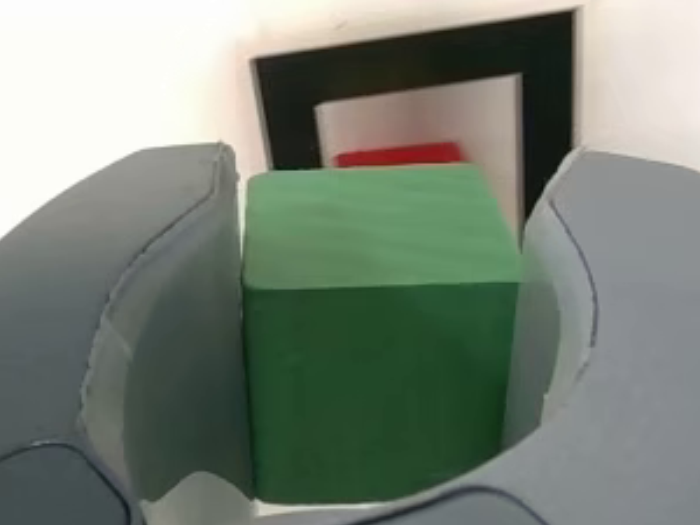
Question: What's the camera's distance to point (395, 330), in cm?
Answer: Around 12 centimeters.

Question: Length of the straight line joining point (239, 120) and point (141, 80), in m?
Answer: Around 0.03 meters.

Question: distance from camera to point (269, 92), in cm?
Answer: Around 28 centimeters.

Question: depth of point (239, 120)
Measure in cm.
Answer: Around 29 centimeters.

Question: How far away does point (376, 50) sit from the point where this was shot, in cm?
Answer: Around 28 centimeters.

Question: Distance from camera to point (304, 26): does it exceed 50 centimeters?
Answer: No.

